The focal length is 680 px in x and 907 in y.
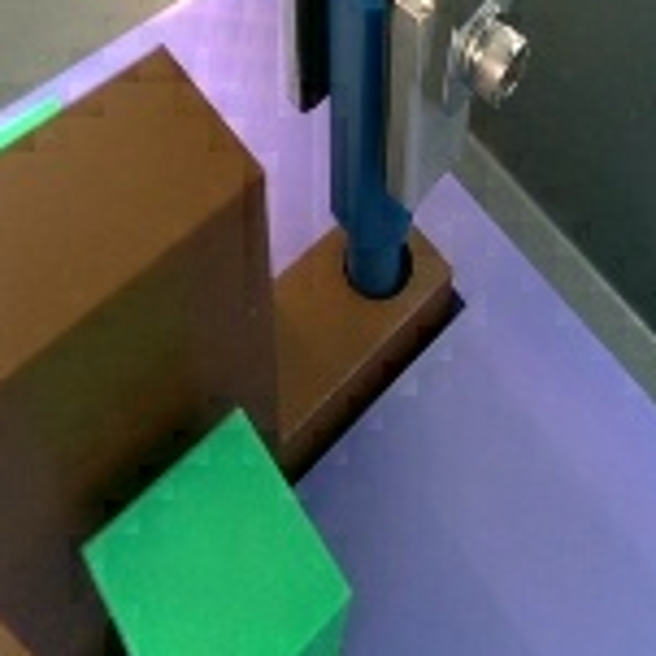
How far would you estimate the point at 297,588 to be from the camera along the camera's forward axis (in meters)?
0.106

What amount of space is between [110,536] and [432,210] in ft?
0.419

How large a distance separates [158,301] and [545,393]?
118 mm

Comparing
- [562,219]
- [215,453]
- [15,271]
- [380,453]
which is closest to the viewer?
[15,271]

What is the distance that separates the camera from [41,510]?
0.347ft

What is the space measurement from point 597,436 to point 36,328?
142mm

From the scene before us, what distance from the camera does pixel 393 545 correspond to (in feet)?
0.538

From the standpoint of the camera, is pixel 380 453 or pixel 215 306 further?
pixel 380 453

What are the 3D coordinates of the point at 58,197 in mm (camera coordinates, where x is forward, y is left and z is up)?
(97, 39, 14)

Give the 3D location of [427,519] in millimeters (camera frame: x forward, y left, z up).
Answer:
(167, -24, -35)

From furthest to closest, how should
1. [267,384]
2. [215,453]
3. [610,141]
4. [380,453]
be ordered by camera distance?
[610,141] > [380,453] > [267,384] > [215,453]

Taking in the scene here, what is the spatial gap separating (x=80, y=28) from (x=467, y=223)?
0.198 m

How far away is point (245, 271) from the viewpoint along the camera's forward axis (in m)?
0.111

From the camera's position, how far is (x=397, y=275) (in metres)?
0.182

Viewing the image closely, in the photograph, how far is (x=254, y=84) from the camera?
0.219 metres

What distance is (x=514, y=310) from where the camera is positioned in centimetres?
19.2

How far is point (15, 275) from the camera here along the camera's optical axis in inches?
3.61

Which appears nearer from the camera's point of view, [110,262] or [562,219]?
[110,262]

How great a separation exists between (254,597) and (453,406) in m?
0.088

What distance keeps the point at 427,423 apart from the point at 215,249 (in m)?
0.090

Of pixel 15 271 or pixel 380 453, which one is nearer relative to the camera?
pixel 15 271

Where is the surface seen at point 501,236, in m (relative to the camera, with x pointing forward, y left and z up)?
(0.202, -0.052, 0.021)

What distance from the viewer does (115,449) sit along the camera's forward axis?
4.34 inches
